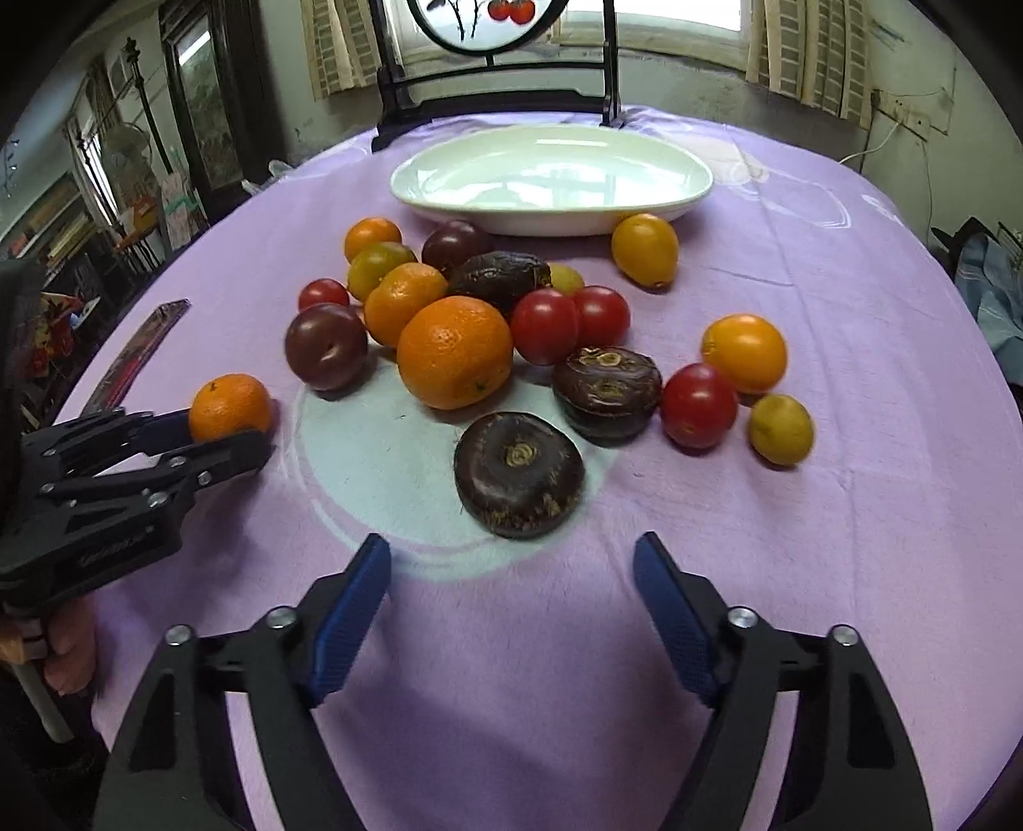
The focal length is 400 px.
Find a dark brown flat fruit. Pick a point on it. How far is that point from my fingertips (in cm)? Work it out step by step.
Where the fingertips would meet: pixel (516, 543), depth ≈ 12.9 cm
Dark brown flat fruit: pixel (520, 473), depth ≈ 12.2 cm
Forward = object depth - fingertip depth = 12.2 - 12.9 = -0.7 cm
Right of the fingertips ≈ 0.1 cm
Down from the fingertips ≈ -2.5 cm
Straight-line distance = √(forward² + right² + down²) = √((-0.7)² + 0.1² + (-2.5)²) = 2.6 cm
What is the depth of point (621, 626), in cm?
10.8
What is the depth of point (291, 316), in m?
0.220
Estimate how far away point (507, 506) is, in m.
0.117
